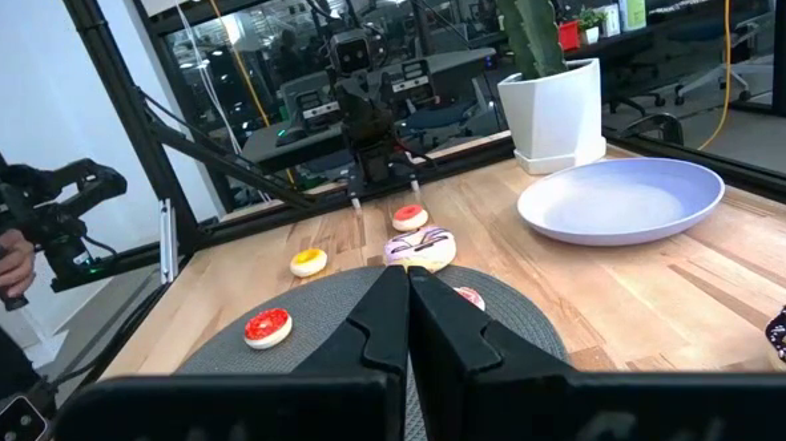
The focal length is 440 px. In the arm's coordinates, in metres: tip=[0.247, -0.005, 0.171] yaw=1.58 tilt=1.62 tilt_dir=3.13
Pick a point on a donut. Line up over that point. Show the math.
Donut: pixel (269, 326)
Spot straight below the gripper: below the picture
Error right in the picture: about -0.161 m
Error up in the picture: about 0.276 m
Picture right, in the arm's axes = (cos(yaw), sin(yaw)) = (cos(1.58), sin(1.58)) = (-0.009, 1.000)
Picture up, in the arm's axes = (-sin(yaw), cos(yaw)) = (-1.000, -0.009)
Move = error right * picture right + error up * picture up = -0.161 * (-0.009, 1.000) + 0.276 * (-1.000, -0.009) = (-0.275, -0.163) m
Target = tip + move = (0.247, -0.005) + (-0.275, -0.163) = (-0.028, -0.168) m
Distance to move = sqrt((-0.275)^2 + (-0.163)^2) = 0.320 m
Lined up before the move (within 0.02 m)? 0.320 >= 0.02, so no
